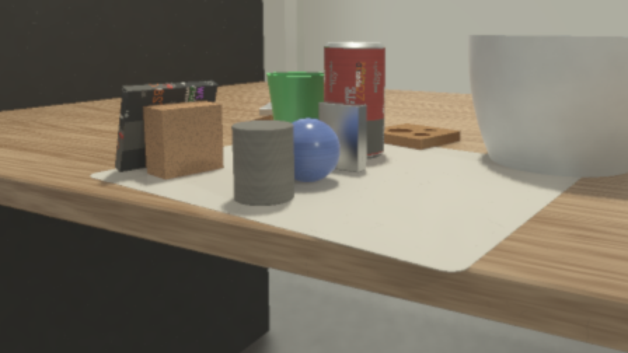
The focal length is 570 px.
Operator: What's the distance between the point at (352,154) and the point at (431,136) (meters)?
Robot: About 0.154 meters.
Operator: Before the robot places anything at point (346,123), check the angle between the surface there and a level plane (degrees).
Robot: About 90°.
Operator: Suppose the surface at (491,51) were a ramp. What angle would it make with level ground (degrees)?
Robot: About 88°.
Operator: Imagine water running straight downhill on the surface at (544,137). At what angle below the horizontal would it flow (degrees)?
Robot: About 73°.
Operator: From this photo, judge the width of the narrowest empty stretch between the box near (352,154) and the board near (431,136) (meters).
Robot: About 0.115 meters.
